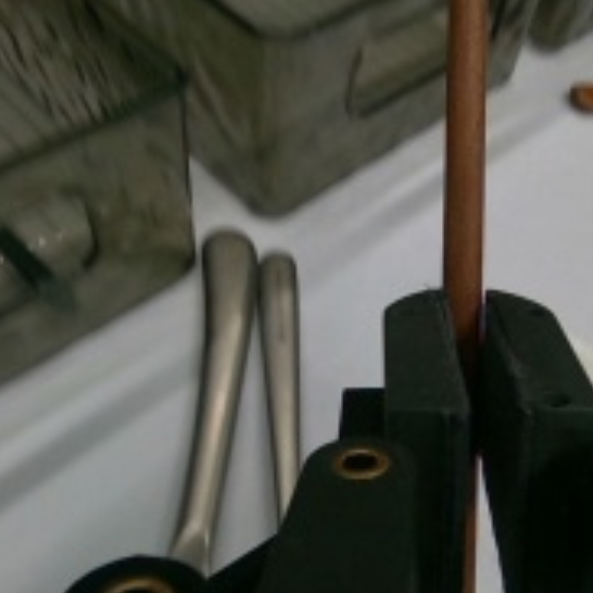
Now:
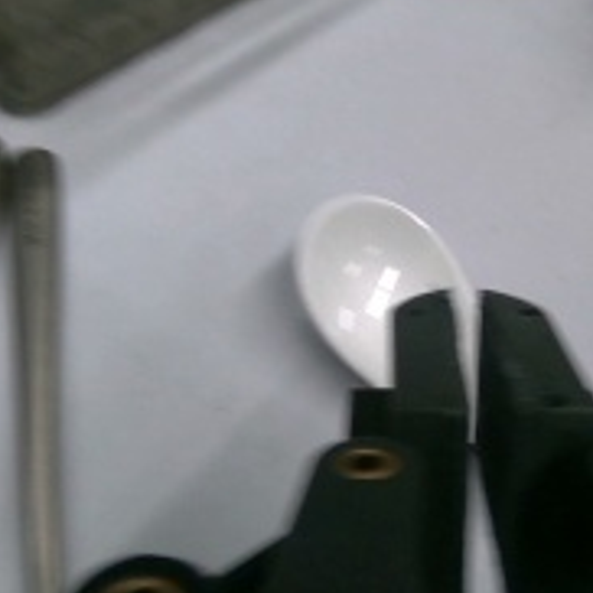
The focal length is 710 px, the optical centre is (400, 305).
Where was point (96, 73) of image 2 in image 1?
[325, 186]
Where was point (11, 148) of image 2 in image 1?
[259, 249]
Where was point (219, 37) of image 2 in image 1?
[421, 154]
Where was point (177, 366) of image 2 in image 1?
hidden
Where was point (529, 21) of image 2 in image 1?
out of view
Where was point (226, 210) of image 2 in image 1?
hidden
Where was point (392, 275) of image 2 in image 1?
hidden
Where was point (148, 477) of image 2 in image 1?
hidden
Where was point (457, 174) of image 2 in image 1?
out of view
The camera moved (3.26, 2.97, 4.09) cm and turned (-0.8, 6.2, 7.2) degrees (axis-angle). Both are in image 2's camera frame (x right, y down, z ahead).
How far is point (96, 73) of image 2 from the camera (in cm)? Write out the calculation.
In image 1: (325, 186)
Lens distortion: small
With the camera's turn undone = (325, 186) rotated by (0.8, -6.2, -7.2) degrees = (231, 189)
Disparity in x = 231 - 96 = 135 px
Pixels from centre = 231 - 400 = -169 px
Depth = (focal length * move right - pixels from centre * move ahead) / disparity = (710 * 3.26 - (-169) * 4.09) / 135 = (2314.6 - (-691.21)) / 135 = 3005.81 / 135 = 22.3 cm
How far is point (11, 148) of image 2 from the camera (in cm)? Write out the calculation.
In image 1: (259, 249)
Lens distortion: small
With the camera's turn undone = (259, 249) rotated by (0.8, -6.2, -7.2) degrees = (170, 261)
Disparity in x = 170 - 11 = 159 px
Pixels from centre = 170 - 400 = -230 px
Depth = (focal length * move right - pixels from centre * move ahead) / disparity = (710 * 3.26 - (-230) * 4.09) / 159 = (2314.6 - (-940.7)) / 159 = 3255.3 / 159 = 20.5 cm
